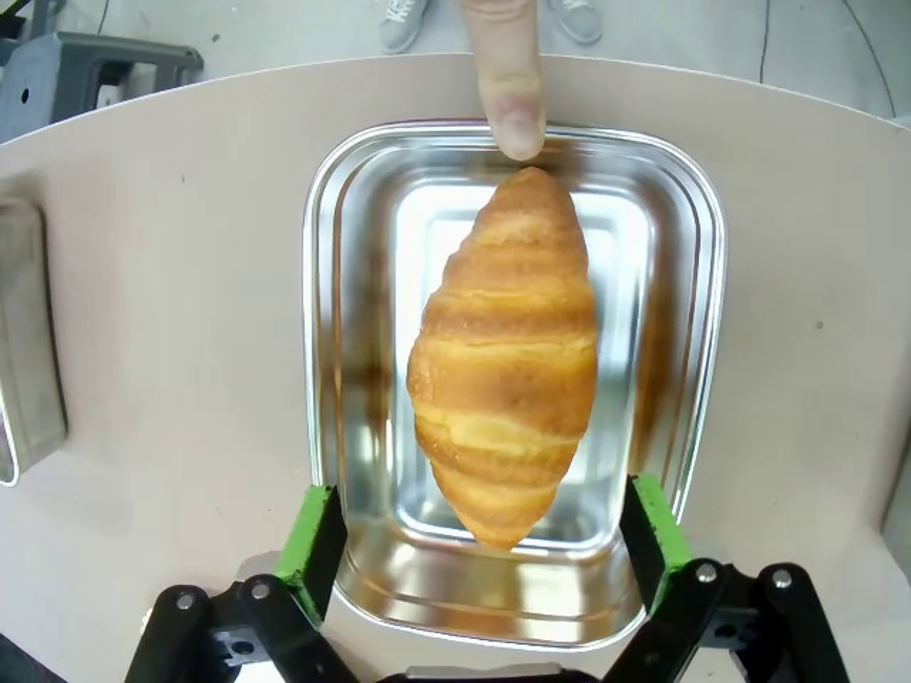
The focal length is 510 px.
how long the croissant in real life
A) 0.13 m
B) 0.26 m
C) 0.18 m
D) 0.09 m

A

Any idea how wide the croissant is?
A) 0.02 m
B) 0.03 m
C) 0.06 m
D) 0.12 m

C

I'm trying to figure out if the container @ column 400, row 191 or the croissant is closer to the camera. Which?
A) the container
B) the croissant

B

